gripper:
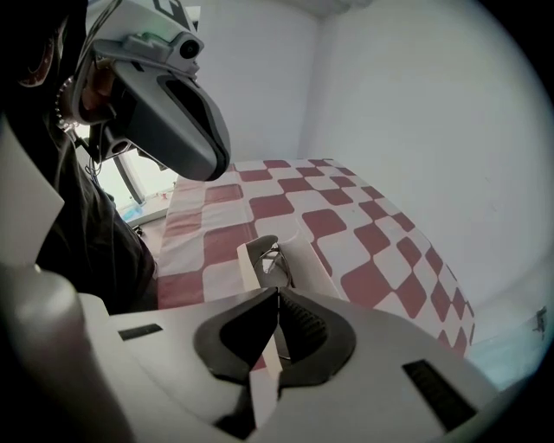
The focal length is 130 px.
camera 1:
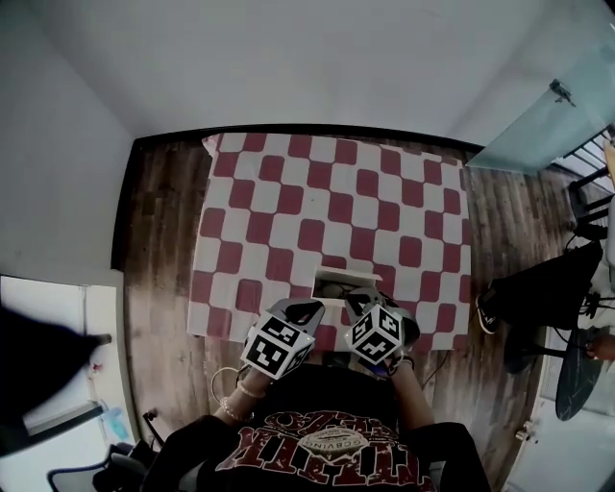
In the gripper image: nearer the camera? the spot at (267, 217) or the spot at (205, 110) the spot at (205, 110)
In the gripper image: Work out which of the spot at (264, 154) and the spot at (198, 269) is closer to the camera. the spot at (198, 269)
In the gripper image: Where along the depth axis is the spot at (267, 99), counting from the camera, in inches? 36.1 inches
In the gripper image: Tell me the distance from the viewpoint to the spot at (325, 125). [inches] 39.8 inches
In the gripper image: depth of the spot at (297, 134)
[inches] 51.3 inches
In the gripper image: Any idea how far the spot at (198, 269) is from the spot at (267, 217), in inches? 5.6 inches
